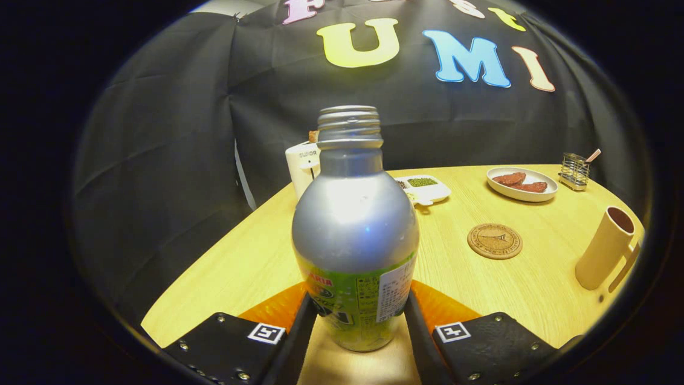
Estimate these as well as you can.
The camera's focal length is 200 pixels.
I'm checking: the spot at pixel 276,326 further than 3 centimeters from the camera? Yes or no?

yes

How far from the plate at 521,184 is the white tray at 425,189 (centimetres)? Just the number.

24.7

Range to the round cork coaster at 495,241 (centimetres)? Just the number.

20.0

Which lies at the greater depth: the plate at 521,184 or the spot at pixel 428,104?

spot at pixel 428,104

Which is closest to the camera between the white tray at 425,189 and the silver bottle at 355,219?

silver bottle

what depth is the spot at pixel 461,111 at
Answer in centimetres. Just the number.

52.1

